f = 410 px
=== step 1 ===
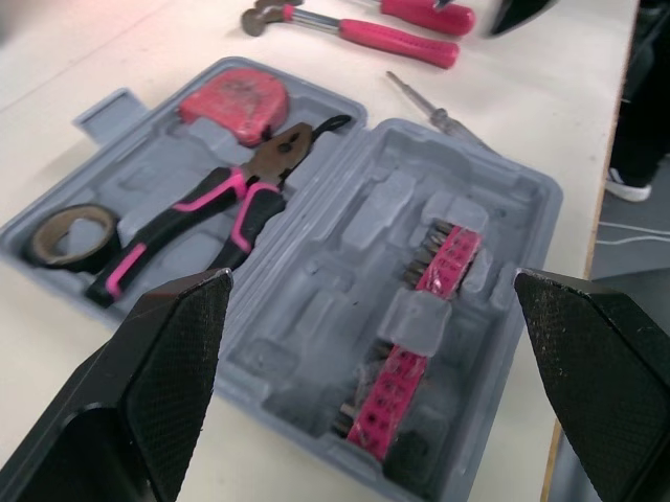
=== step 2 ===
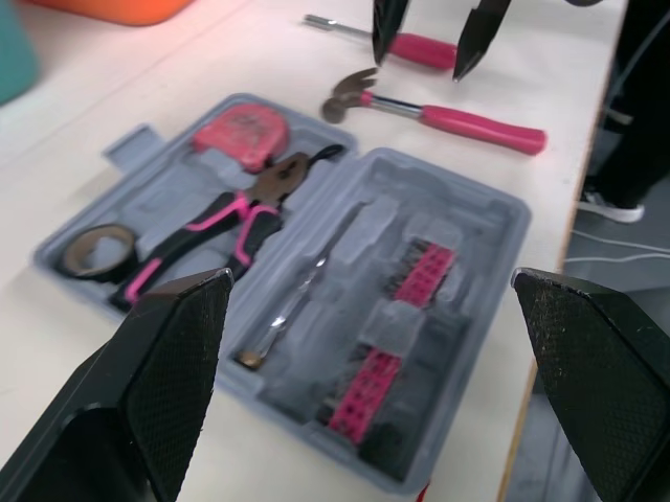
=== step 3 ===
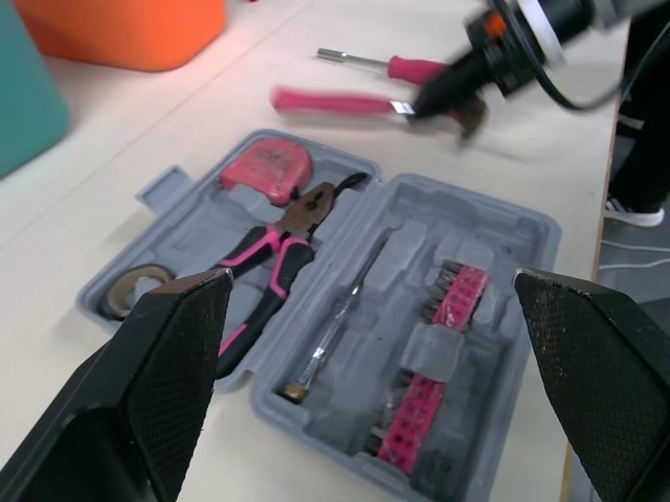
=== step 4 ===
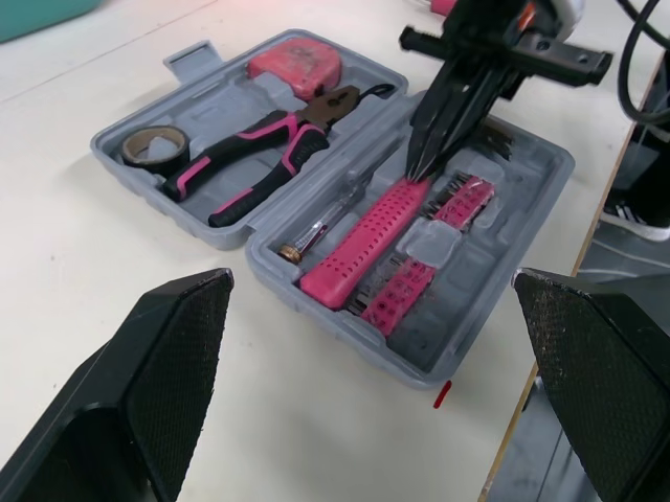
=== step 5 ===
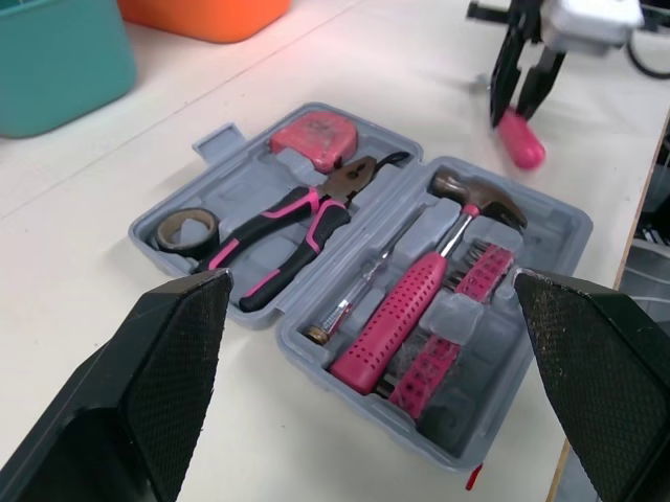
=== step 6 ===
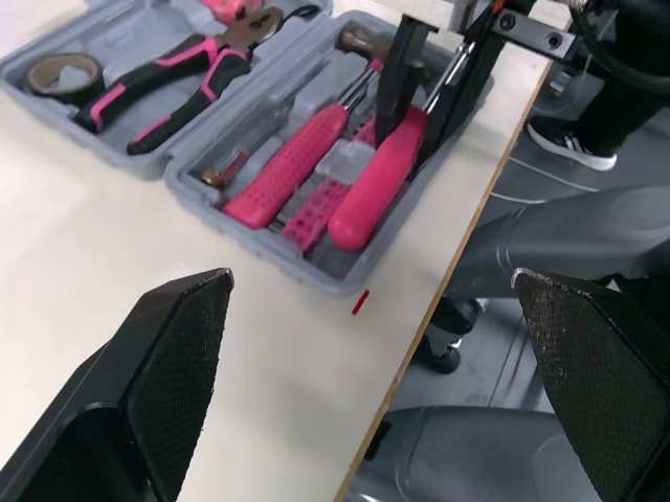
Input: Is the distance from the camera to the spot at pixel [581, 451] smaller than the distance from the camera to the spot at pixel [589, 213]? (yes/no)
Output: Yes.
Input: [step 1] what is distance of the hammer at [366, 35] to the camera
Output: 349mm.
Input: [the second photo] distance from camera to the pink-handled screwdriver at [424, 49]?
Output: 402mm.
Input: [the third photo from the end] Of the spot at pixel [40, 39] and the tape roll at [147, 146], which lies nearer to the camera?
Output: The tape roll at [147, 146].
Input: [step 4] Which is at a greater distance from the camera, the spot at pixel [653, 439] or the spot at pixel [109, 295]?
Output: The spot at pixel [109, 295].
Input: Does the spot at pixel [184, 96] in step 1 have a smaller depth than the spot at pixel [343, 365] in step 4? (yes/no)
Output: No.
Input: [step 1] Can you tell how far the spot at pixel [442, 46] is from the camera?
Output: 343mm.
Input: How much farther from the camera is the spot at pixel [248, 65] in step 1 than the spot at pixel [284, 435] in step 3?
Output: 81mm.
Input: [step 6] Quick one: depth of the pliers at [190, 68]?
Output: 269mm.
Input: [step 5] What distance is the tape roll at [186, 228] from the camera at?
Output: 290mm.
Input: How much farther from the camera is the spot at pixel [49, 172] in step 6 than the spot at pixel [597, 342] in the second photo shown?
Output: 161mm.
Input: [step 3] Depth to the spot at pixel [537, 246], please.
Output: 275mm.
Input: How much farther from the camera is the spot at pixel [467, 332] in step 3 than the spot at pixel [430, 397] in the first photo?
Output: 47mm.
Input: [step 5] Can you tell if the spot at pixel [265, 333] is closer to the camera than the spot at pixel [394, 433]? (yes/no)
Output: No.
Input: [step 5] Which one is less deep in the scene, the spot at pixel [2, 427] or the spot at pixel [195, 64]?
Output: The spot at pixel [2, 427].
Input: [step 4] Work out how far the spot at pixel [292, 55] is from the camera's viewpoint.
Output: 324mm.
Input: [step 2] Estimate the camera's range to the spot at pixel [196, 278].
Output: 89mm.
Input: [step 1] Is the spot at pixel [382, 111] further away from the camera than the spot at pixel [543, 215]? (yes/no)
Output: Yes.
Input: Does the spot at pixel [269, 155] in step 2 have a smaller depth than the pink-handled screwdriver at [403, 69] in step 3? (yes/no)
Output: Yes.
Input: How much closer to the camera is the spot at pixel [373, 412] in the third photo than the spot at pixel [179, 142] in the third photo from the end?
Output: 54mm.
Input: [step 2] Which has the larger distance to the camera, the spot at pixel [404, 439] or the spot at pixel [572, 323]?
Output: The spot at pixel [404, 439].
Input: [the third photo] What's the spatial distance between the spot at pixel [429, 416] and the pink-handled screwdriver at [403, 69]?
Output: 348mm.
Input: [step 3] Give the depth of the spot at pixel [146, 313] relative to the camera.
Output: 71mm.
